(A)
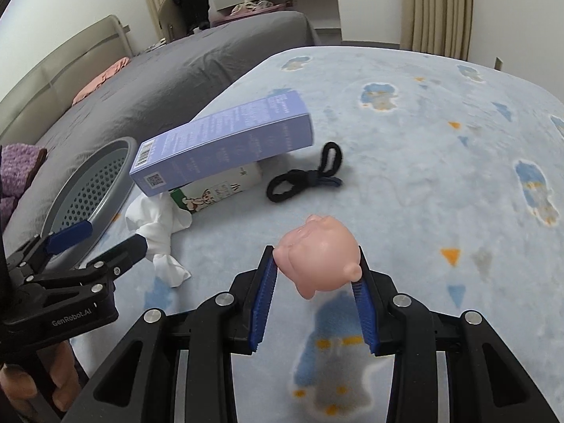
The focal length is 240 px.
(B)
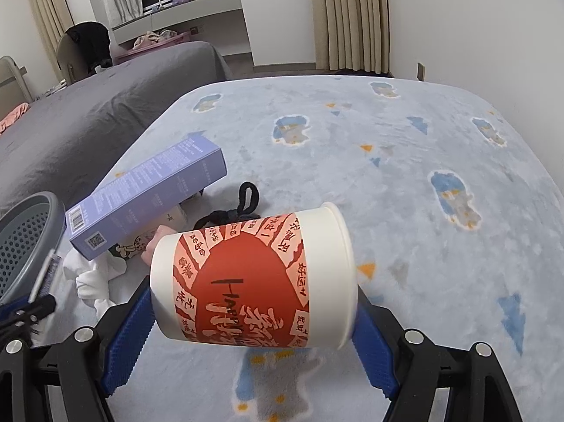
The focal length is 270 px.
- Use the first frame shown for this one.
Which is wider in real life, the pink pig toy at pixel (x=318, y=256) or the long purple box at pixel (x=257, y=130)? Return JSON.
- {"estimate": "long purple box"}
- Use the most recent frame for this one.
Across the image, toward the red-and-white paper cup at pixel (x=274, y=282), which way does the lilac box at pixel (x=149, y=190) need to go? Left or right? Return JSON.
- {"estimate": "right"}
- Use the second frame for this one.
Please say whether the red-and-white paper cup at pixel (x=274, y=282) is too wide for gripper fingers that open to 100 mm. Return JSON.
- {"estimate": false}
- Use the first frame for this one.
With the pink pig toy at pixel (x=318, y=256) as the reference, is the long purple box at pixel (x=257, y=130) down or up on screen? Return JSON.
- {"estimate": "up"}
